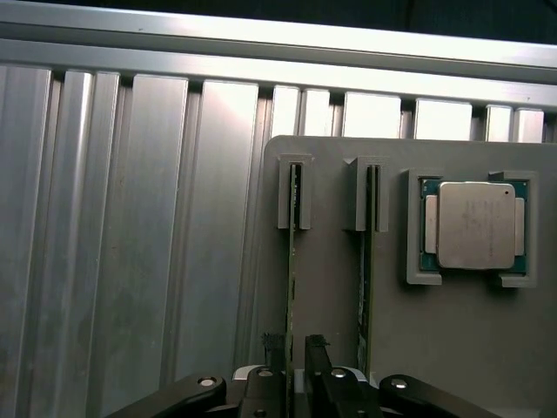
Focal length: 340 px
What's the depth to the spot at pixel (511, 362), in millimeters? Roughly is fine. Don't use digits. one hundred seventy-eight millimetres
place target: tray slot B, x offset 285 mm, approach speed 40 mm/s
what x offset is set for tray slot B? The x offset for tray slot B is 285 mm.
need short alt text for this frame Robot gripper over a grey fixture holding computer parts
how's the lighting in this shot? Dim overall, with bright glare on the metal
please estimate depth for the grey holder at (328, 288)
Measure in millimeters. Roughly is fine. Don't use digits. one hundred eighty millimetres
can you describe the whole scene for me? A grey fixture plate sits on a ribbed metal surface, holding a square processor and two thin boards standing on edge in slotted holders. Black gripper fingers reach in from the bottom edge, around one of the boards. The background beyond the metal rail at the top is dark.
